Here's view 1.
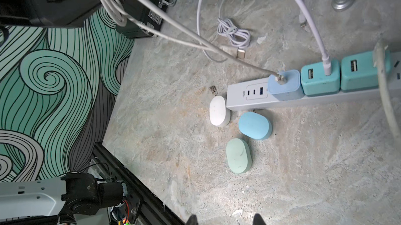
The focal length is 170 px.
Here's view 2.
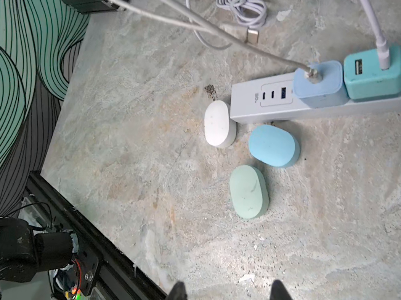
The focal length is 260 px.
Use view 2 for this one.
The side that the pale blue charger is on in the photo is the right.
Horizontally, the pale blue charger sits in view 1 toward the right.
